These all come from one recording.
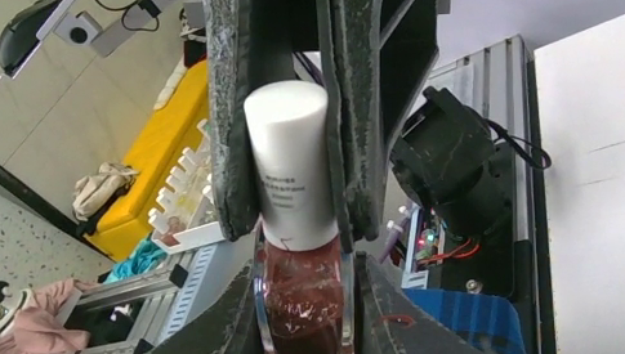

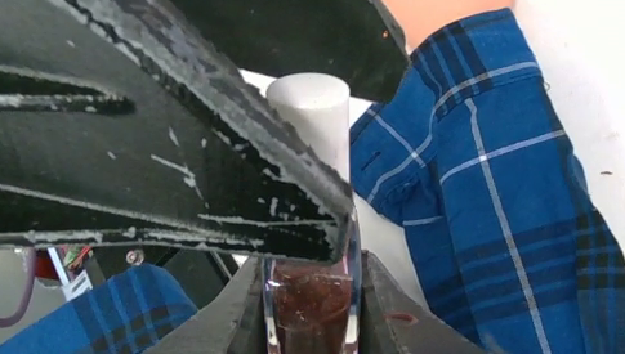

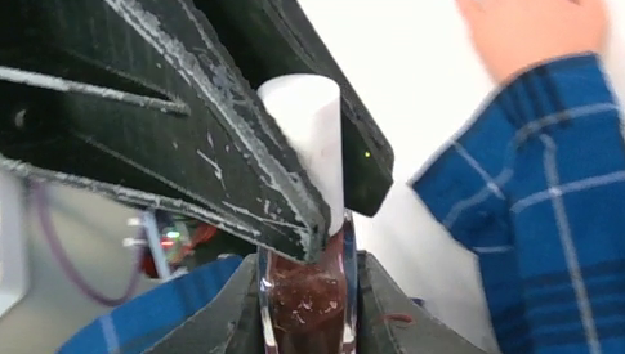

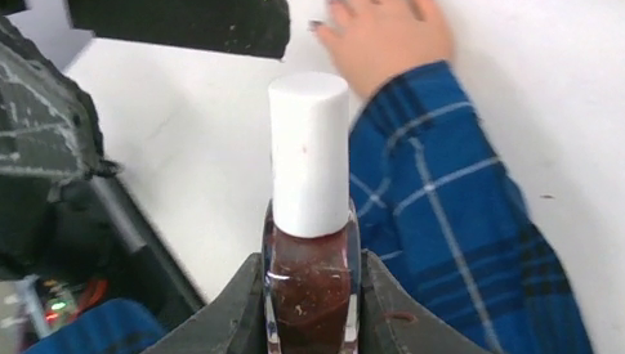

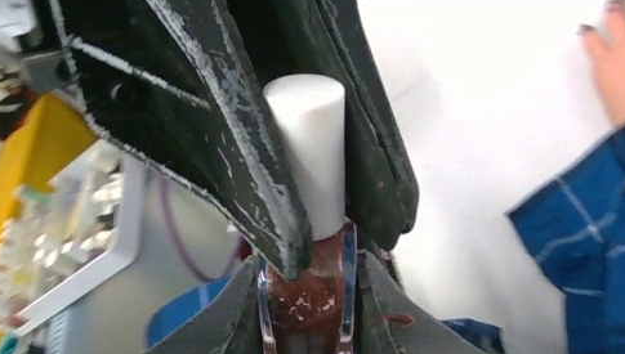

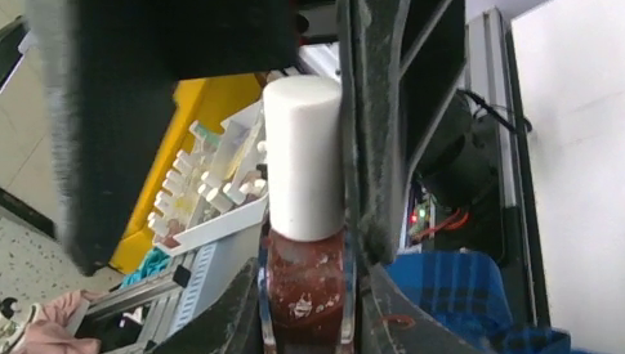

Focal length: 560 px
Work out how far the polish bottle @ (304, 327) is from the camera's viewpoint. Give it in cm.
11.2
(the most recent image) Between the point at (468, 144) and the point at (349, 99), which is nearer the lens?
point at (349, 99)
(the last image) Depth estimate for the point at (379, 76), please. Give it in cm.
10.3
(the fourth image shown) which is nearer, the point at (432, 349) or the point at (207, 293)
point at (432, 349)
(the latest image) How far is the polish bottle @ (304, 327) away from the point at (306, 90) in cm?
4.7
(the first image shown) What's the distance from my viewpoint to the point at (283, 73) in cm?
12.7
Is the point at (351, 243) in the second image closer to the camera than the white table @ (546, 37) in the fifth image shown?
yes
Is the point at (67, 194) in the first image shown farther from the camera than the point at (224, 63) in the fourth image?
yes
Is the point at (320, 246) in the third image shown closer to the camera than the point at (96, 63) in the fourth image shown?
yes
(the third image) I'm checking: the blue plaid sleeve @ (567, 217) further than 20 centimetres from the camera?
yes
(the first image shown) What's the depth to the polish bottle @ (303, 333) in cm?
11.1
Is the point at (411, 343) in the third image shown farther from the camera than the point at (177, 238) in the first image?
no
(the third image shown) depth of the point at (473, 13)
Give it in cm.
40.9
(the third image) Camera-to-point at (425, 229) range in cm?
39.0
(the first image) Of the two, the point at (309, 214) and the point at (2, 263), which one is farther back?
point at (2, 263)
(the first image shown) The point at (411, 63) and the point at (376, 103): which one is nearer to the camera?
point at (376, 103)
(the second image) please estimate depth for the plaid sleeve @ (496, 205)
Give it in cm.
28.1
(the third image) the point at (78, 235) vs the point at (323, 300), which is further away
point at (78, 235)
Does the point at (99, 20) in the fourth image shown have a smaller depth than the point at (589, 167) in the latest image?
yes
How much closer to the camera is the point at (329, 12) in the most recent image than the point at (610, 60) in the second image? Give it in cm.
15.5
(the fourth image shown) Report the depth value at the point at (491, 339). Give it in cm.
27.2
